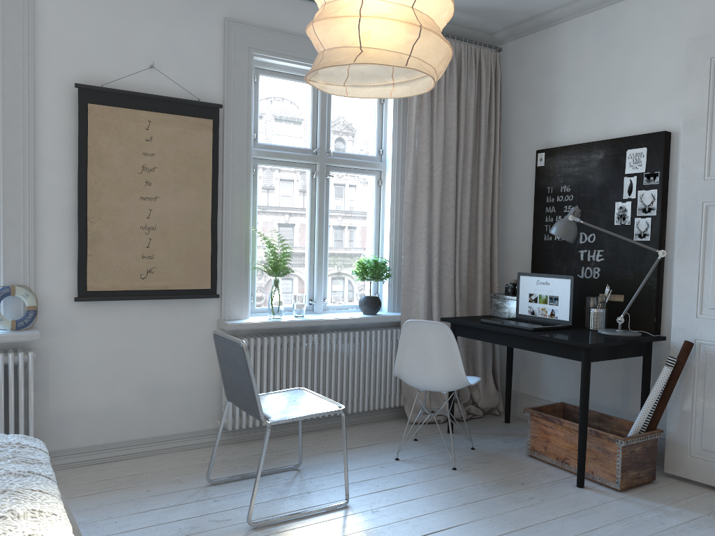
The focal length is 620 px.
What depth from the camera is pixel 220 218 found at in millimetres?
3697

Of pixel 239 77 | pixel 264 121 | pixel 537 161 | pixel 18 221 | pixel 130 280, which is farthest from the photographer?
pixel 537 161

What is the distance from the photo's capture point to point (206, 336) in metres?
3.69

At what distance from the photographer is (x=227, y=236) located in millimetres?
3706

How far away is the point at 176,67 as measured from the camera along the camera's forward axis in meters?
3.51

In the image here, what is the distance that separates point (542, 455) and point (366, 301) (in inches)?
57.1

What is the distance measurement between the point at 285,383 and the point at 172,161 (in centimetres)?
147

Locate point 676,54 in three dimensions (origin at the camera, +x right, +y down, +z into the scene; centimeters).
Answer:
(180, -127, 349)

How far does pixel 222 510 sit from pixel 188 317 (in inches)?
48.0

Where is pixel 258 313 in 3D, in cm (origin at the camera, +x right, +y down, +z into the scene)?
(-64, 22, 396)

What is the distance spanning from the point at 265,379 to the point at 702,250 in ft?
8.29

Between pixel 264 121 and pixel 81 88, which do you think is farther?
pixel 264 121

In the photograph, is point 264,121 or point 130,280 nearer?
point 130,280

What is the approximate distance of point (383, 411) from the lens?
14.4 ft

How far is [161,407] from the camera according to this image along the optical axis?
358 cm

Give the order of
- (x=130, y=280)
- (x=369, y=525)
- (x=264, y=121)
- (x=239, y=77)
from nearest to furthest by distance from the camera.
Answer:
(x=369, y=525) < (x=130, y=280) < (x=239, y=77) < (x=264, y=121)

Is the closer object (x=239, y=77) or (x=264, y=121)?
(x=239, y=77)

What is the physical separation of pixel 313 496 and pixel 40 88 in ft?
8.11

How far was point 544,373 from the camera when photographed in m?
4.32

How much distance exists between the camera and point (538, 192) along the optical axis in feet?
14.0

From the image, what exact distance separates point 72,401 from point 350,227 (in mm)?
2057

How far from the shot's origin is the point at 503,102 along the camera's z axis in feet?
15.2

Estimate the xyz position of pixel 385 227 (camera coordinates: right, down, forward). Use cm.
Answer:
(20, -37, 439)
